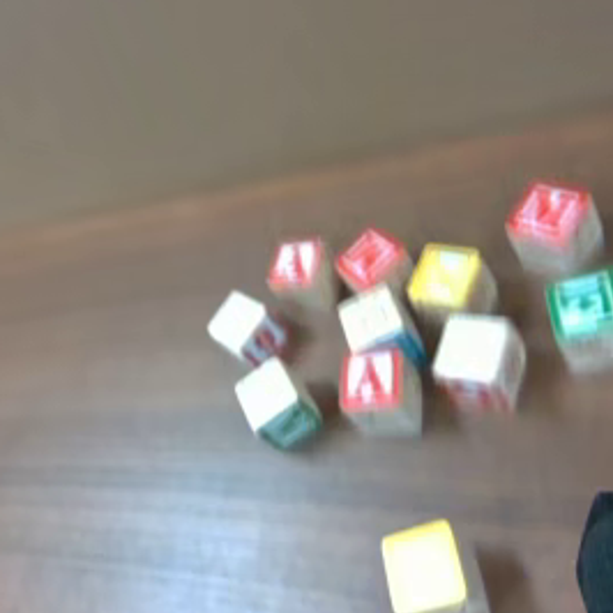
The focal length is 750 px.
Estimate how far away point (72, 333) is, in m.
0.568
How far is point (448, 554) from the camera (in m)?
0.293
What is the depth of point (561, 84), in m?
0.414
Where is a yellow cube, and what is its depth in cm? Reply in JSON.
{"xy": [436, 602], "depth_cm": 28.7}
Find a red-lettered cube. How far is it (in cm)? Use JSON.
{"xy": [379, 383], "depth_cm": 35.8}
